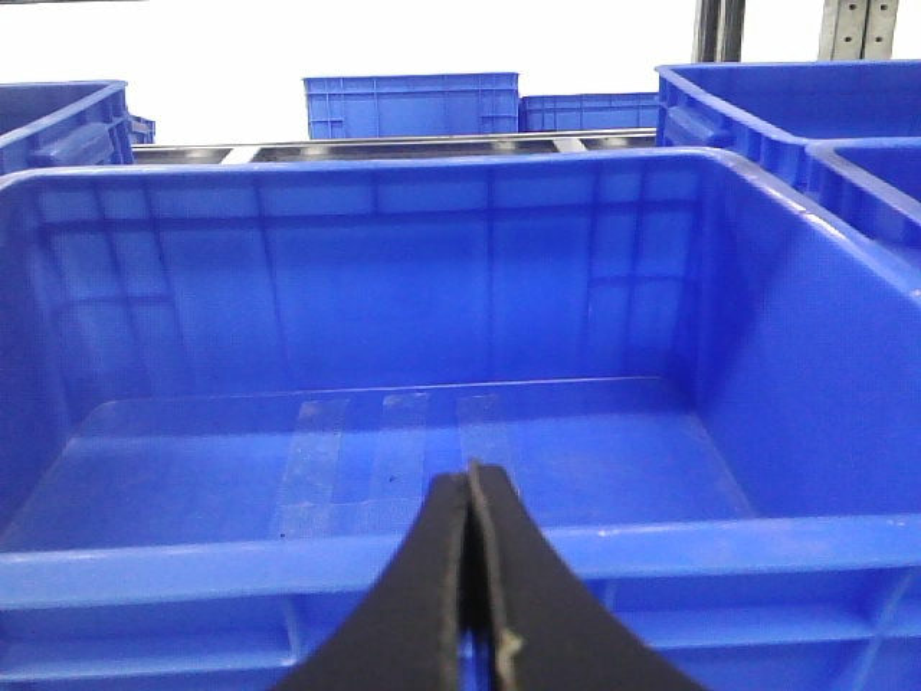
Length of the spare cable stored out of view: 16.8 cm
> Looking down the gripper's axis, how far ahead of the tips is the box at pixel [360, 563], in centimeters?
1.7
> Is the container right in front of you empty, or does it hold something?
It looks empty.
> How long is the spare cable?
The spare cable is 16.8 cm long.
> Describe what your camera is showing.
Dark gripper fingers point toward a large open blue plastic bin, with more blue bins and some metal framework around and behind it.
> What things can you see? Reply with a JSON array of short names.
["blue plastic bins", "dark gripper fingers", "metal posts", "metal rails"]
